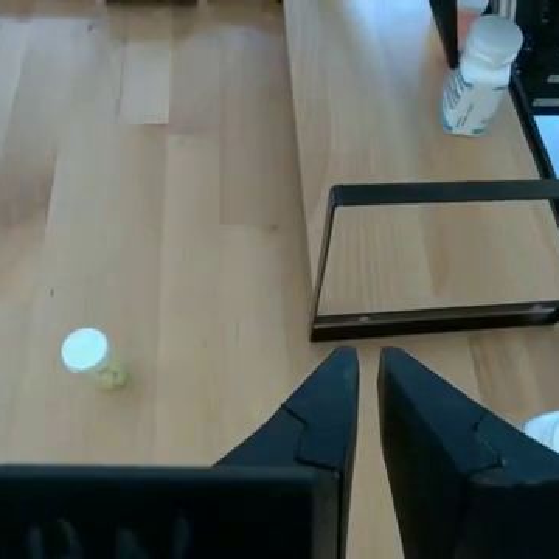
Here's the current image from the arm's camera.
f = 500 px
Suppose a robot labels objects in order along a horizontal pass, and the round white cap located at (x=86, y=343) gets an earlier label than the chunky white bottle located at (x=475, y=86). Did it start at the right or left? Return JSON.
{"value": "left"}
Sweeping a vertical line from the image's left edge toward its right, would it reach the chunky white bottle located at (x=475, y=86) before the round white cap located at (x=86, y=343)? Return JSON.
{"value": "no"}
